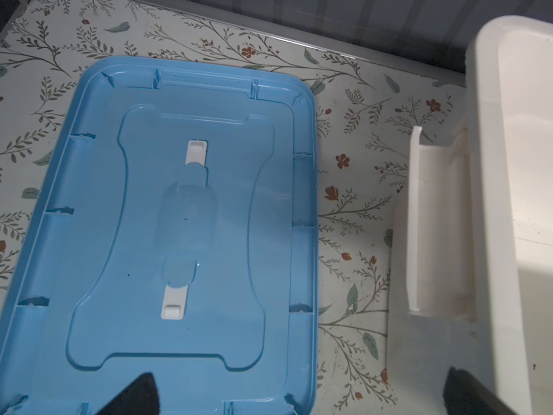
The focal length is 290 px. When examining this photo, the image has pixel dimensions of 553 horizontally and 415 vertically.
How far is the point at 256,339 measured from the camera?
0.25 metres

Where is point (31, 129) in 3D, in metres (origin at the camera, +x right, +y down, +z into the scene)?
(-0.241, -0.071, 0.321)

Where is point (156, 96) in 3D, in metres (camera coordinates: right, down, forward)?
(-0.127, -0.110, 0.336)

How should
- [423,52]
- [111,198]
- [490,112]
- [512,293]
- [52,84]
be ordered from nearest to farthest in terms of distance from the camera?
[512,293]
[490,112]
[111,198]
[52,84]
[423,52]

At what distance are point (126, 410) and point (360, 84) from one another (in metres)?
0.37

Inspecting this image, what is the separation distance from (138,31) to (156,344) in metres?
0.33

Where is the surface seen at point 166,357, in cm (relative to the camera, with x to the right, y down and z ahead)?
(-8.8, 11.5, 24.5)

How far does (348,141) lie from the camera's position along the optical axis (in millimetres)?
334

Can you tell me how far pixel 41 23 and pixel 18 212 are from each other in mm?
217

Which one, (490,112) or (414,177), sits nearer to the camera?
(490,112)

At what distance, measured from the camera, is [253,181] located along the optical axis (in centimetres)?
30.5

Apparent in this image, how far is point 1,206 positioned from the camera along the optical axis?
29.2cm

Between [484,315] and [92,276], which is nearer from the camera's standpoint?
[484,315]

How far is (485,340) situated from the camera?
0.11 meters

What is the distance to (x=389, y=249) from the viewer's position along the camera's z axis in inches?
11.41

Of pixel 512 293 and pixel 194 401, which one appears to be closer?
pixel 512 293

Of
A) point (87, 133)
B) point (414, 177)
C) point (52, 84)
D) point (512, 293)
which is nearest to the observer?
point (512, 293)

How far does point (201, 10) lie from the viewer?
1.338 feet

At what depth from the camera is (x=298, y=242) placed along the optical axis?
0.28 meters

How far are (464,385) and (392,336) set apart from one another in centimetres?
18.1

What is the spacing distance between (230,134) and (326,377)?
241 mm

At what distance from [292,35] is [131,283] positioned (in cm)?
33.3

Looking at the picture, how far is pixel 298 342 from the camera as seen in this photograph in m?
0.25
